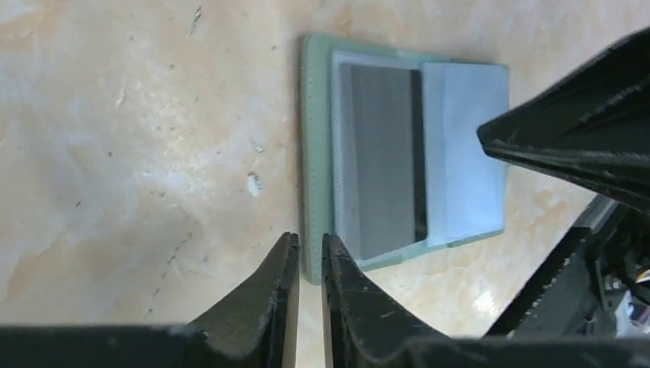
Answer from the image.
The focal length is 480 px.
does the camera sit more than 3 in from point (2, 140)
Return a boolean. True
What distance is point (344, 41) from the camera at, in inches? ~7.9 in
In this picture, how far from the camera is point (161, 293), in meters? ~0.164 m
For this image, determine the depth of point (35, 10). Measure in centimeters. ~13.4 cm
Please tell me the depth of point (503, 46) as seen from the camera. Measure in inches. ~11.7 in
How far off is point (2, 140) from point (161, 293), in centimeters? ~7.0 cm
